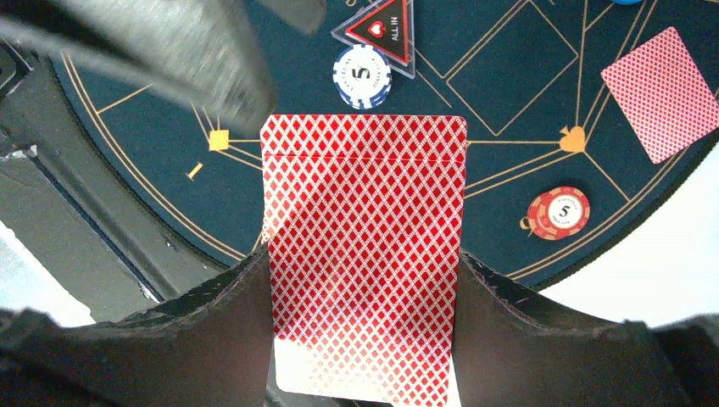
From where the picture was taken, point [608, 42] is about 28.3 cm away.
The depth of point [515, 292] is 8.9 cm.
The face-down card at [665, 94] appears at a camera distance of 28.4 cm.
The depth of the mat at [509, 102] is 29.0 cm.
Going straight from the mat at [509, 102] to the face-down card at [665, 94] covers 12.2 cm.
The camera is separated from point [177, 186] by 30.2 cm.
